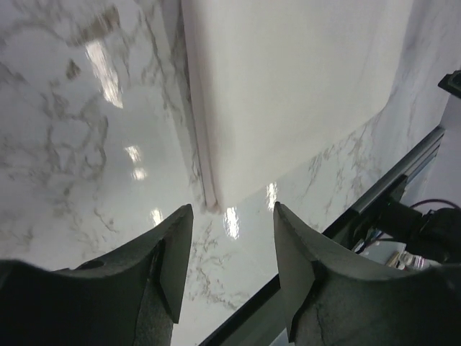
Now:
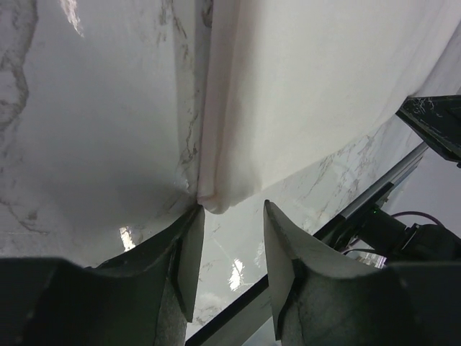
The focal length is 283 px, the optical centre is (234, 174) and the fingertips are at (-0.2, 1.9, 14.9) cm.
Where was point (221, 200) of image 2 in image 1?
[220, 205]
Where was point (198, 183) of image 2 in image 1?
[205, 195]
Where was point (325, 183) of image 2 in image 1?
[321, 182]
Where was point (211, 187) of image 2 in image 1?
[213, 197]
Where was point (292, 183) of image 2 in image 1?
[285, 186]
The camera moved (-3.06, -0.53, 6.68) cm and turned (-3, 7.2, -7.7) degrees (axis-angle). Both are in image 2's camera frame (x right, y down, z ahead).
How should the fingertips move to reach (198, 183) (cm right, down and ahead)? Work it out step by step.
Match in image 1: (205, 195)
Lens distortion: small
Corrected for the turn = (205, 195) rotated by (3, -7.2, 7.7) degrees = (167, 174)
Shift in x = 167 - 198 = -31 px
Pixels from centre = 167 - 234 = -67 px
Depth = (focal length * move right - pixels from centre * move ahead) / shift = (283 * (-3.06) - (-67) * 6.68) / (-31) = (-865.98 - (-447.56)) / (-31) = -418.42 / (-31) = 13.5 cm
Right of the camera = (x - centre x) * depth / focal length = (198 - 234) * 13.5 / 283 = -1.7 cm
Down from the camera = (y - centre y) * depth / focal length = (183 - 174) * 13.5 / 283 = 0.4 cm
From the fingertips = (right, down, depth) - fingertips = (-1.7, 0.4, 13.5) - (-0.2, 1.9, 14.9) = (-1.5, -1.5, -1.4) cm
Between the fingers? no
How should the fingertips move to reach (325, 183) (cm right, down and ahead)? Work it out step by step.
Match in image 1: (321, 182)
Lens distortion: small
Corrected for the turn = (321, 182) rotated by (3, -7.2, 7.7) degrees = (283, 176)
Shift in x = 283 - 325 = -42 px
Pixels from centre = 283 - 234 = 49 px
Depth = (focal length * move right - pixels from centre * move ahead) / shift = (283 * (-3.06) - 49 * 6.68) / (-42) = (-865.98 - 327.32) / (-42) = -1193.3 / (-42) = 28.4 cm
Right of the camera = (x - centre x) * depth / focal length = (325 - 234) * 28.4 / 283 = 9.1 cm
Down from the camera = (y - centre y) * depth / focal length = (183 - 174) * 28.4 / 283 = 0.9 cm
From the fingertips = (right, down, depth) - fingertips = (9.1, 0.9, 28.4) - (-0.2, 1.9, 14.9) = (9.3, -1.0, 13.5) cm
Between the fingers? no
